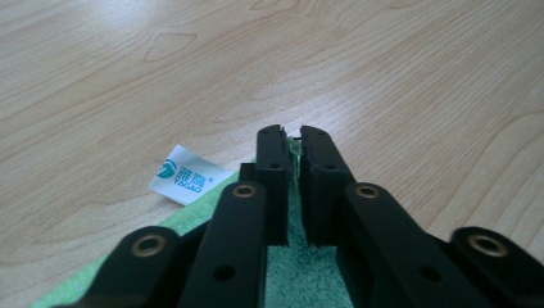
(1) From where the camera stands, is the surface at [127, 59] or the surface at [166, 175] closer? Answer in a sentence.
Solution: Of the surface at [127, 59] and the surface at [166, 175], nearest the camera position is the surface at [166, 175].
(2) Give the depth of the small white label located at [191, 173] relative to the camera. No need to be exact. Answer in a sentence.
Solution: The camera sees the small white label located at [191, 173] at a depth of 10 centimeters.
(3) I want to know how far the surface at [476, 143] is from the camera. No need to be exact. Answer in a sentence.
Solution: The surface at [476, 143] appears at a camera distance of 15 centimeters.
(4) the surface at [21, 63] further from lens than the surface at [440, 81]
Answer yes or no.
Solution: no
